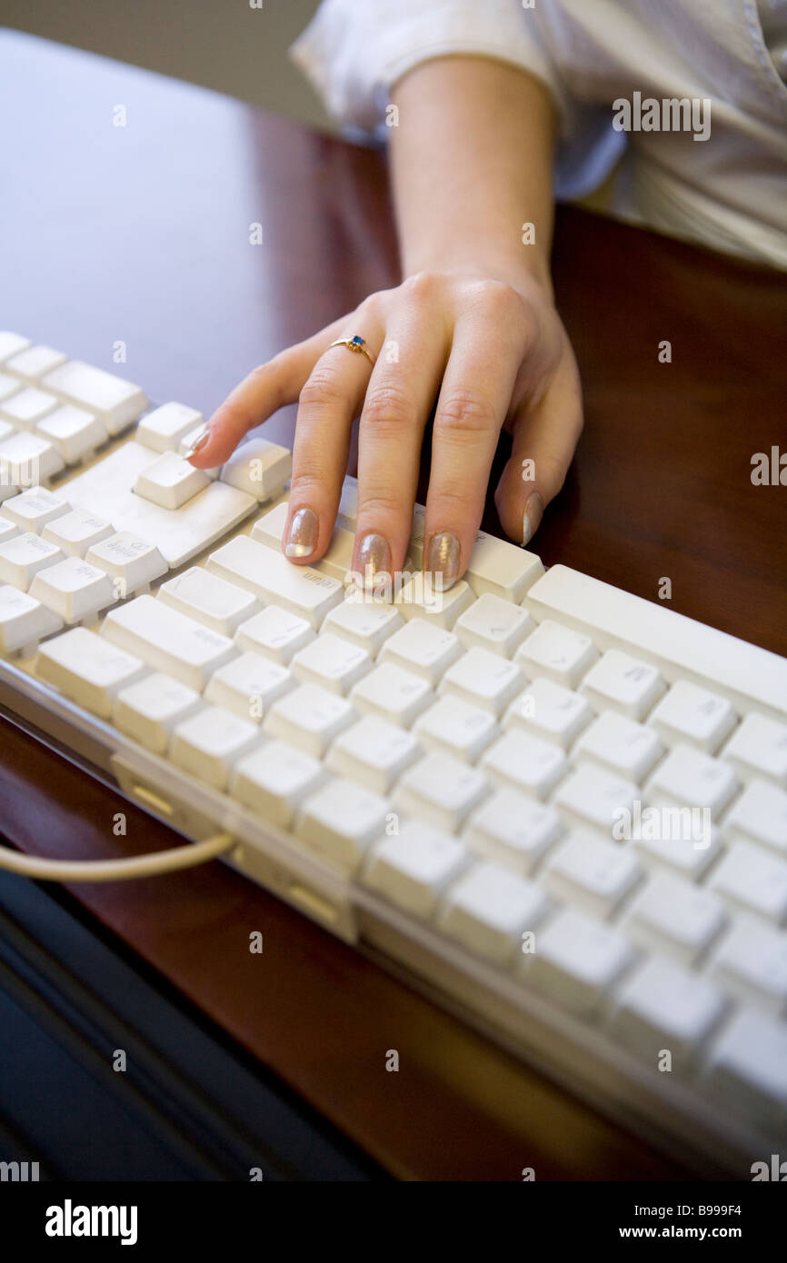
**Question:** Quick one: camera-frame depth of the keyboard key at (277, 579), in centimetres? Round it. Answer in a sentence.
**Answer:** I'd say 40 cm.

